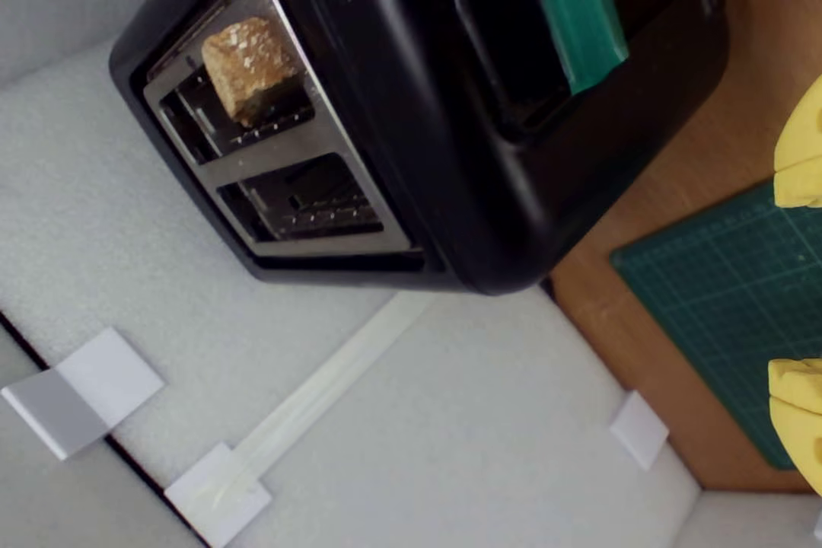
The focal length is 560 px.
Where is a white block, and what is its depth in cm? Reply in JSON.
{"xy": [641, 432], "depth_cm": 75.2}
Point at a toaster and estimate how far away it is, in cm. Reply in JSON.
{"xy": [431, 166], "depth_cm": 28.3}
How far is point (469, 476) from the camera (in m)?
0.643
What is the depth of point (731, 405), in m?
0.658
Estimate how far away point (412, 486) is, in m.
0.614
